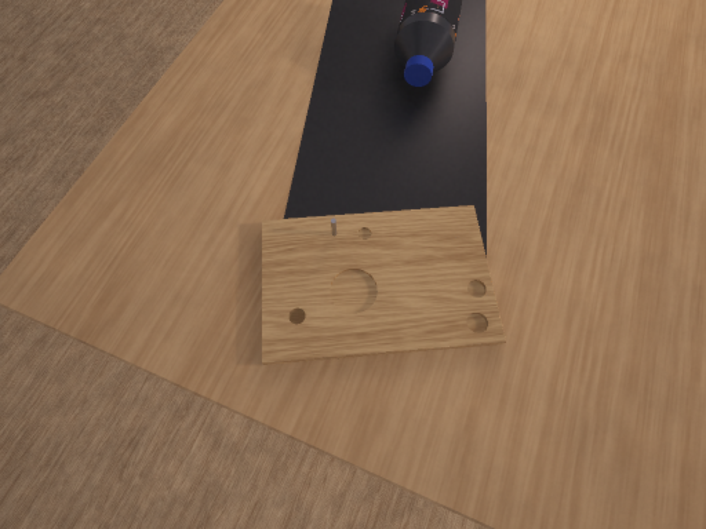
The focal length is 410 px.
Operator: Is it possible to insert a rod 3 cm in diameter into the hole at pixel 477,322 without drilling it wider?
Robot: No.
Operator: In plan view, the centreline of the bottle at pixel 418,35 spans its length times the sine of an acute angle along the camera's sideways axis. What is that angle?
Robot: Roughly 12 deg.
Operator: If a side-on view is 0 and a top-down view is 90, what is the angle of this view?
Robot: Roughly 67 deg.
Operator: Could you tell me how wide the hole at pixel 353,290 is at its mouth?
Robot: Roughly 4 cm.
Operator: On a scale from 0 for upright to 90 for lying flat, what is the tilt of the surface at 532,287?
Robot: Roughly 90 deg.
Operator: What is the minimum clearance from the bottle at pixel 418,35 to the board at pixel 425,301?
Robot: Roughly 15 cm.
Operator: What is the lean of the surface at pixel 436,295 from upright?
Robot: Roughly 90 deg.
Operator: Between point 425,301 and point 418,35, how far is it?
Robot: Roughly 29 cm.
